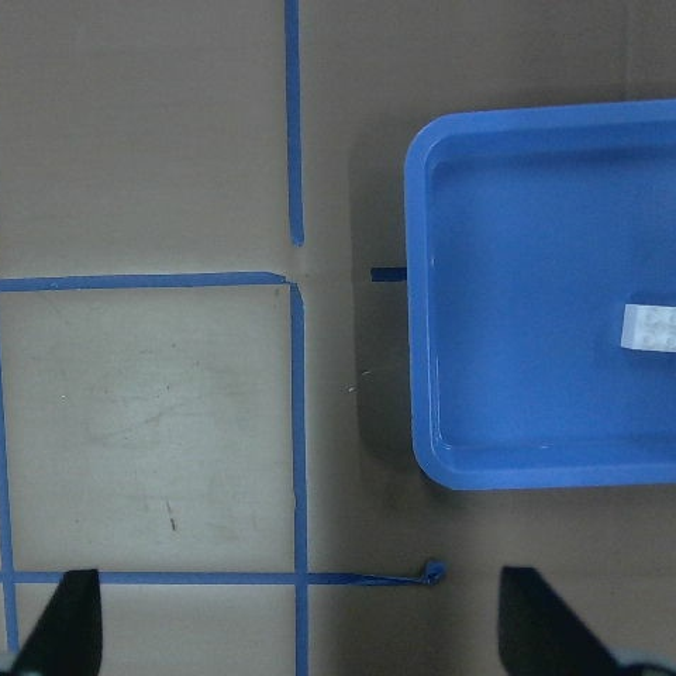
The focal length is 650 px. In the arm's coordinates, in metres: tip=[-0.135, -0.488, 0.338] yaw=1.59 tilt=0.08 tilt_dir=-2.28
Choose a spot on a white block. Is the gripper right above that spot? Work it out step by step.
White block: pixel (651, 327)
Going straight down, the gripper lands at: (298, 386)
Error right in the picture ~ 0.252 m
Error up in the picture ~ 0.043 m
Picture right, in the arm's axes = (cos(yaw), sin(yaw)) = (cos(1.59), sin(1.59)) = (-0.019, 1.000)
Picture up, in the arm's axes = (-sin(yaw), cos(yaw)) = (-1.000, -0.019)
Move = error right * picture right + error up * picture up = 0.252 * (-0.019, 1.000) + 0.043 * (-1.000, -0.019) = (-0.048, 0.251) m
Goal = tip + move = (-0.135, -0.488) + (-0.048, 0.251) = (-0.183, -0.237) m
Distance to move = sqrt((-0.048)**2 + 0.251**2) = 0.256 m
Lined up (within 0.02 m)? 0.256 >= 0.02, so no
